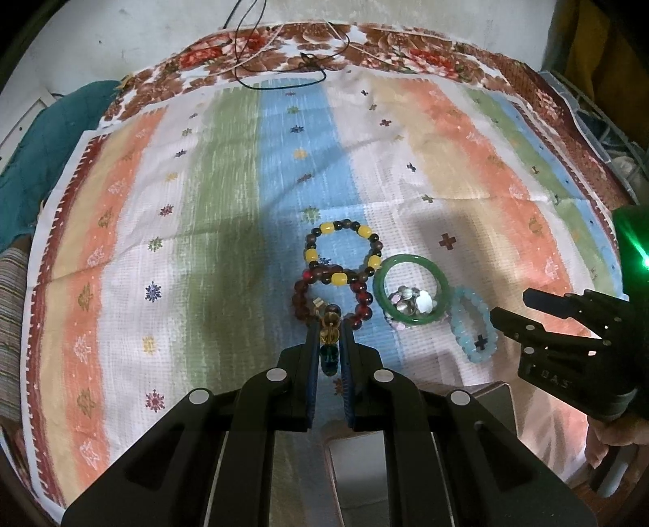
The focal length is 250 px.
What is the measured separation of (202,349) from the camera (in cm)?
20.1

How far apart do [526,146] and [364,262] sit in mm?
521

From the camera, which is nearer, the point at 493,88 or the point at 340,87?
the point at 340,87

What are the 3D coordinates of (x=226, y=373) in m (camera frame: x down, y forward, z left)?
(0.093, 0.193, 0.090)

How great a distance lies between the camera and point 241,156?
30.8cm

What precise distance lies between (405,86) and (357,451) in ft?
2.019

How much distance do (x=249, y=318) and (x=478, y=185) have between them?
344 millimetres

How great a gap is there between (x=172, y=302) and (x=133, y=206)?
0.181 meters

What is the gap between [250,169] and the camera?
297 millimetres

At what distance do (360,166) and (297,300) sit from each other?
0.184 m

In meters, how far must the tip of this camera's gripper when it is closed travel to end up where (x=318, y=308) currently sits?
0.094

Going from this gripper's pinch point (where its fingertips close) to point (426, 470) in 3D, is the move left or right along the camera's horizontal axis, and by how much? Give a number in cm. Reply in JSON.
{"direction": "right", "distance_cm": 2.3}

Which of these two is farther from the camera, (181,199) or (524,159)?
(524,159)

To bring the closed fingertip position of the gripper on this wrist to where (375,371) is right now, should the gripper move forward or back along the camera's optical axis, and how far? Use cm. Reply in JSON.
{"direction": "back", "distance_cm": 5.1}

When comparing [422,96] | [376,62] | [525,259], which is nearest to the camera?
[525,259]

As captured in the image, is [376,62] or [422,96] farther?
[376,62]

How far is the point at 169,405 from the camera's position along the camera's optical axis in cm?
17.2

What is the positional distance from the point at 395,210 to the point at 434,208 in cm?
5.1

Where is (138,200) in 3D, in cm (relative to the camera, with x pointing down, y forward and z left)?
(-9.8, 27.5, 27.7)

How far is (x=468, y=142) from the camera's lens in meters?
0.351

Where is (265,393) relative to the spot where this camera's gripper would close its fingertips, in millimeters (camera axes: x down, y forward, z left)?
(4, -62, 19)

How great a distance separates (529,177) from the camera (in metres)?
0.335

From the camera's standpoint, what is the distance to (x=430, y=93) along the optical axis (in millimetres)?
427

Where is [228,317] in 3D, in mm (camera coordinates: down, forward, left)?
(47, 217, 93)

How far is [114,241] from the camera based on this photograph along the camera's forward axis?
245 millimetres

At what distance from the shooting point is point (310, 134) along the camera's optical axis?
0.331 meters

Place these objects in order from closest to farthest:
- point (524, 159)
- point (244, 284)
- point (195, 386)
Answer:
point (195, 386) → point (244, 284) → point (524, 159)
